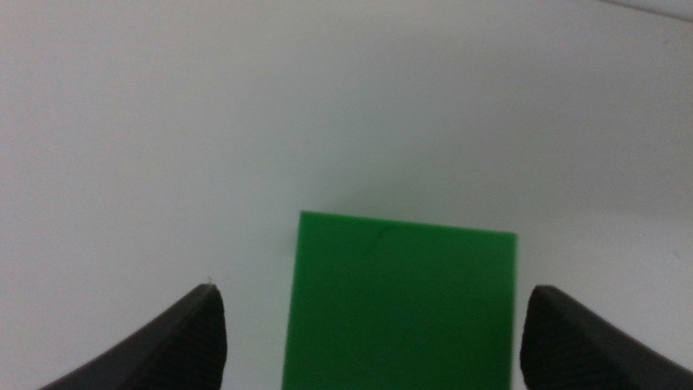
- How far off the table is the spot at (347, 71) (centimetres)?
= 0.0
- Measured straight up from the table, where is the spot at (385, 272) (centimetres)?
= 3.7
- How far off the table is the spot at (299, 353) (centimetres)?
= 3.7
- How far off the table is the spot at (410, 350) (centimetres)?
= 3.8
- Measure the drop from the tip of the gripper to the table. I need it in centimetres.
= 3.6
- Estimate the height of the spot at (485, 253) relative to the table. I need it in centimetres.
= 3.7
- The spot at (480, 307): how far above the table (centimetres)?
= 3.8
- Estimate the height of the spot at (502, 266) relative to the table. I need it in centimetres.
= 3.5
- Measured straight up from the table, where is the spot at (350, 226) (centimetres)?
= 3.5
